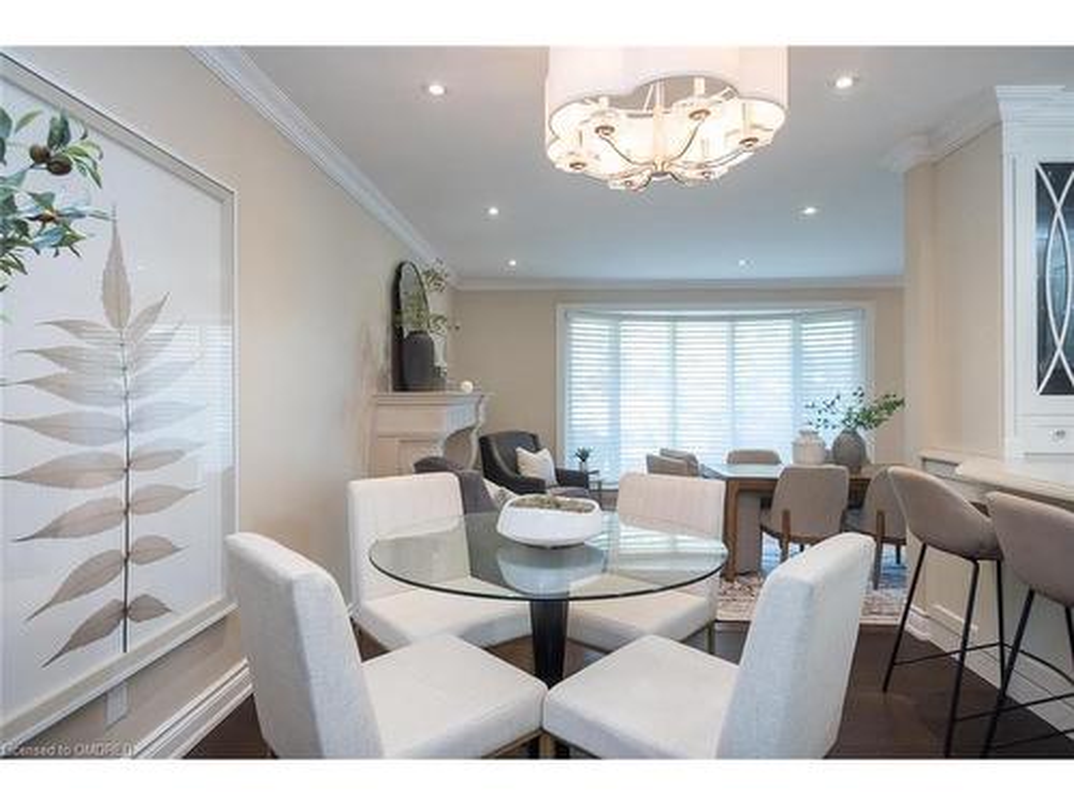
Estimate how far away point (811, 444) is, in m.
4.30
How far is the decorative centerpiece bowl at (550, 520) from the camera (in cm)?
178.7
